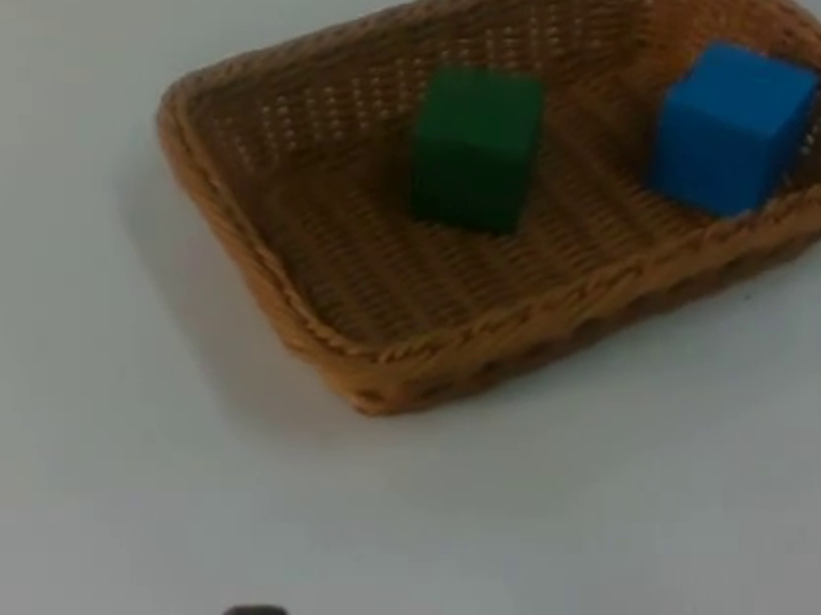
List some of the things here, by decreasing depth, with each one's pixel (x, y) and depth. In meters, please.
1. blue cube: [729, 132]; 0.506 m
2. green cube: [476, 134]; 0.502 m

